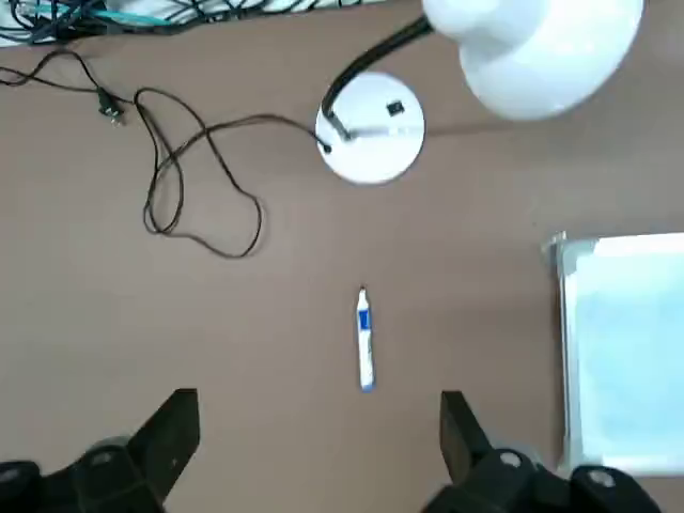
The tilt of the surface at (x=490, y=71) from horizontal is 72 degrees.
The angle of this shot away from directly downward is 5 degrees.
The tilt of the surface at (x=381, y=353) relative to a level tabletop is 0 degrees.
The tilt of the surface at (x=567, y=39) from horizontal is 39 degrees.
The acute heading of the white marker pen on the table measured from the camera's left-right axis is 86 degrees.
